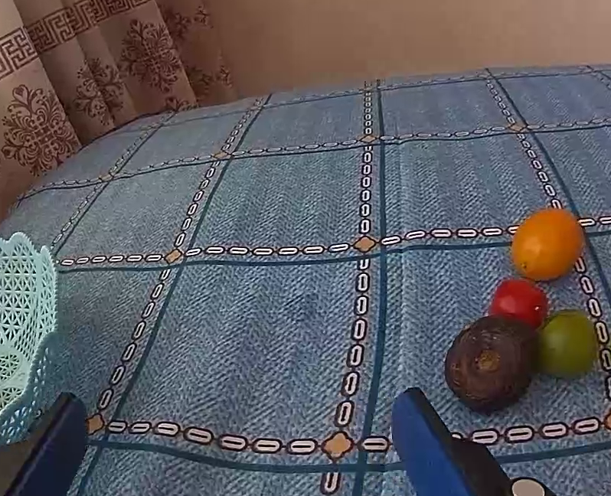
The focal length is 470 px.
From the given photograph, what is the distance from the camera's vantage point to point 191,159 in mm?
408

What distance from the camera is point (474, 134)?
1.166 feet

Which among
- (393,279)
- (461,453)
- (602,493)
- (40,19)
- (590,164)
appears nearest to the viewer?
(461,453)

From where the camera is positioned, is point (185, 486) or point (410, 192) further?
point (410, 192)

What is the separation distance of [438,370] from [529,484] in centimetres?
13.3

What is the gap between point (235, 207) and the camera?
33.0 cm

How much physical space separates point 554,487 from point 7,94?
0.642 m

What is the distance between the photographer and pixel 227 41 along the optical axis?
3.513 feet

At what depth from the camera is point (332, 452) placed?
0.604ft

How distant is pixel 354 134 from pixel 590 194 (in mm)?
199

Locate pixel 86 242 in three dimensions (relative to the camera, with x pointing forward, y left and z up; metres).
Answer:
(0.342, 0.170, 0.006)

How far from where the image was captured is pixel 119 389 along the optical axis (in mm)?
228

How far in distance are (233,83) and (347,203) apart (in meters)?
0.935

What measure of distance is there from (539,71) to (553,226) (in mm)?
308

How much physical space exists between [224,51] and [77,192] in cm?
79.4

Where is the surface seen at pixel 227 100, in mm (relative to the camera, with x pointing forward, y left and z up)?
(1129, 187, 370)

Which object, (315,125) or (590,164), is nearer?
(590,164)

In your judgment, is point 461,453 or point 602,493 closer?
point 461,453

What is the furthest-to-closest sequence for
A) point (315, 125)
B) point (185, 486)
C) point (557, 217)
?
point (315, 125), point (557, 217), point (185, 486)

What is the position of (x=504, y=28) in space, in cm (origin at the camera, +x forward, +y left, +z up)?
(94.4, -47.6, 50.5)

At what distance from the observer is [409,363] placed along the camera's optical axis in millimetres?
211

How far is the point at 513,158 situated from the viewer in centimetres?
31.5

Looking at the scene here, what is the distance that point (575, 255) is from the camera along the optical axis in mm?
215
